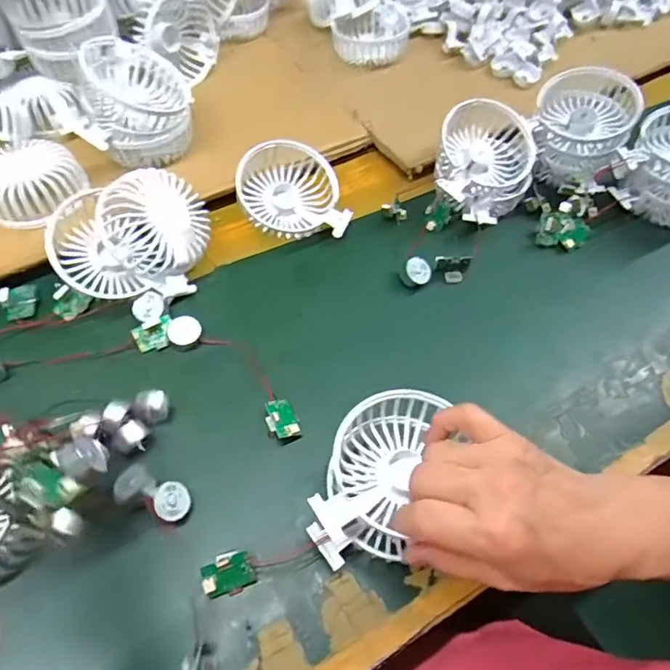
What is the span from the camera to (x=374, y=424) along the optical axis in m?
0.333

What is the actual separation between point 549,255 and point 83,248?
16.26 inches

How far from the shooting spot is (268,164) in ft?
1.556

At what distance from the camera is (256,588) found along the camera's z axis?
30.9cm

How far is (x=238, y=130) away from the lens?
54.2cm

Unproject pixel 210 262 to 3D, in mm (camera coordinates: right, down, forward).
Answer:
(-109, -63, 445)

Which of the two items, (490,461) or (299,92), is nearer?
(490,461)

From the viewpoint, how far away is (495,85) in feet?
1.911

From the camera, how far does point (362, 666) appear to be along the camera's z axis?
0.946 feet

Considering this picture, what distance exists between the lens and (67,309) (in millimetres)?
410

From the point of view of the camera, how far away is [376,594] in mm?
309

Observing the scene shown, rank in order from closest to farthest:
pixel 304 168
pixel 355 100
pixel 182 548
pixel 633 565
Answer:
pixel 633 565
pixel 182 548
pixel 304 168
pixel 355 100

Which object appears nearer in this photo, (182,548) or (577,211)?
(182,548)

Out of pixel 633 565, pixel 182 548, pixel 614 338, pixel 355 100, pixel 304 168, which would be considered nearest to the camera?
pixel 633 565

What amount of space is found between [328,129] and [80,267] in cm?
28.3

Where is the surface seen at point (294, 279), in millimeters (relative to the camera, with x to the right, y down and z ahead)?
(-37, -51, 462)

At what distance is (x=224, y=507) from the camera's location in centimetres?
39.0

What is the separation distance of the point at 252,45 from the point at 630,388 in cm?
55.6

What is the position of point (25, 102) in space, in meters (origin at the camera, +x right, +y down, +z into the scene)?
(-0.292, -0.220, 0.478)

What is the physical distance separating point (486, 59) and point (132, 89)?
0.397 metres

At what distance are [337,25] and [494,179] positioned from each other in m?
0.280

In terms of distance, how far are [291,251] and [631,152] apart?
0.332m

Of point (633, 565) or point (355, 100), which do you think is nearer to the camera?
point (633, 565)
